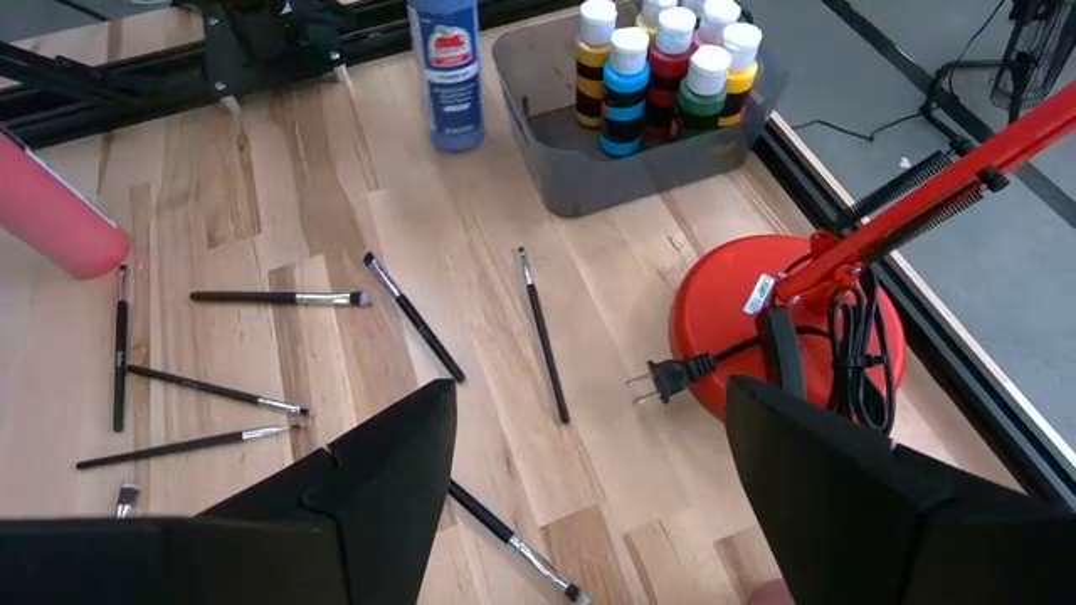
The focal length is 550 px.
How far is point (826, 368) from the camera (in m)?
0.322
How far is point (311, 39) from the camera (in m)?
0.509
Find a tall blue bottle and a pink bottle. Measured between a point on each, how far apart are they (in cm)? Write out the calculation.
Tall blue bottle: at (446, 42), depth ≈ 39.8 cm
Pink bottle: at (51, 217), depth ≈ 37.3 cm
Gap in the image plane ≈ 29.9 cm
Depth gap = 39.8 - 37.3 = 2.5 cm
Straight-line distance = √(gap in the image plane² + depth gap²) = √(29.9² + 2.5²) = 30.0 cm
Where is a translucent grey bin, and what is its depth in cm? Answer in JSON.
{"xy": [589, 182], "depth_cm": 39.6}
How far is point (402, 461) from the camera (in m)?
0.075
